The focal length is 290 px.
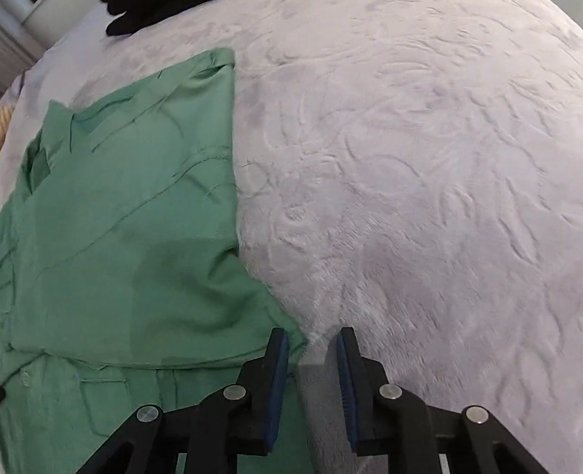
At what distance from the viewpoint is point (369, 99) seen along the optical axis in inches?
5.11

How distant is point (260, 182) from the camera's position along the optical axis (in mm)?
138

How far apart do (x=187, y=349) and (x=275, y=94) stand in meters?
0.142

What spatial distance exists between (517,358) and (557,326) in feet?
0.072

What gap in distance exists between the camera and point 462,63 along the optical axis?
0.378ft

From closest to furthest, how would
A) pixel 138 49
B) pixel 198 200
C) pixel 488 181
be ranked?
pixel 488 181
pixel 198 200
pixel 138 49

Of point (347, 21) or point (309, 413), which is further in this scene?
point (347, 21)

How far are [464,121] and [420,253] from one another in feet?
0.221

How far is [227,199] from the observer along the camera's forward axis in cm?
14.0

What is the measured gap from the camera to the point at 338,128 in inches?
5.16

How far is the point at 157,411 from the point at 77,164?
0.217 metres

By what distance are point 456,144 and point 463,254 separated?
0.049 m

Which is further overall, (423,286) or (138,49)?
(138,49)

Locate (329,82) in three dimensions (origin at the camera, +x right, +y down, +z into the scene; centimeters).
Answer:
(1.9, -8.5, 14.2)

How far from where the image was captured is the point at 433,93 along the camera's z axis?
11.8 centimetres

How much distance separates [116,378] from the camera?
0.132 meters

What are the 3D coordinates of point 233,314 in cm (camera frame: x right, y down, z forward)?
(-2.6, 3.3, 12.2)

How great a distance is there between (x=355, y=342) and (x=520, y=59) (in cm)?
17.3

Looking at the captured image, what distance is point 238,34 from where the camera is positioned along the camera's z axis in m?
0.197

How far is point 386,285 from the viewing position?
104 millimetres

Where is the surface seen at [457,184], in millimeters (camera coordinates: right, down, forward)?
(67, -23, 104)

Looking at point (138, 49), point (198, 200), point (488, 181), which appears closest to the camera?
point (488, 181)
